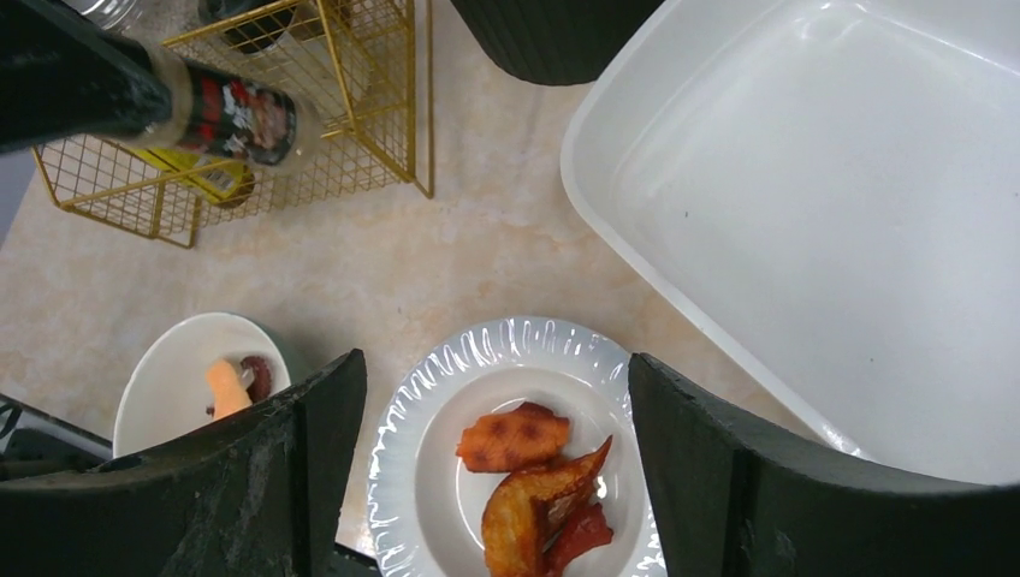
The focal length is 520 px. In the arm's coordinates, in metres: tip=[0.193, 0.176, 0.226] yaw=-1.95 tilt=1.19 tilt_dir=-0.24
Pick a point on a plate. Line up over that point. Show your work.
Plate: pixel (519, 360)
Where the gripper would land: (598, 412)
Offset right in the picture ~ -0.047 m
Offset up in the picture ~ 0.033 m
Picture right, in the arm's axes = (cos(yaw), sin(yaw)) = (cos(-1.95), sin(-1.95)) = (-0.370, -0.929)
Picture up, in the arm's axes = (-sin(yaw), cos(yaw)) = (0.929, -0.370)
Move = offset right * picture right + offset up * picture up = -0.047 * (-0.370, -0.929) + 0.033 * (0.929, -0.370) = (0.048, 0.031) m
Goal = tip + move = (0.193, 0.176) + (0.048, 0.031) = (0.241, 0.207) m
Distance to move = sqrt(0.048**2 + 0.031**2) = 0.057 m
Already lined up (within 0.02 m)? 0.057 >= 0.02, so no
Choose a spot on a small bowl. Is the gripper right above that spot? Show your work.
Small bowl: pixel (167, 396)
Where the gripper would land: (598, 412)
Offset right in the picture ~ -0.325 m
Offset up in the picture ~ 0.016 m
Picture right, in the arm's axes = (cos(yaw), sin(yaw)) = (cos(-1.95), sin(-1.95)) = (-0.370, -0.929)
Picture up, in the arm's axes = (-sin(yaw), cos(yaw)) = (0.929, -0.370)
Move = offset right * picture right + offset up * picture up = -0.325 * (-0.370, -0.929) + 0.016 * (0.929, -0.370) = (0.135, 0.296) m
Goal = tip + move = (0.193, 0.176) + (0.135, 0.296) = (0.328, 0.472) m
Distance to move = sqrt(0.135**2 + 0.296**2) = 0.325 m
Lined up (within 0.02 m)? 0.325 >= 0.02, so no
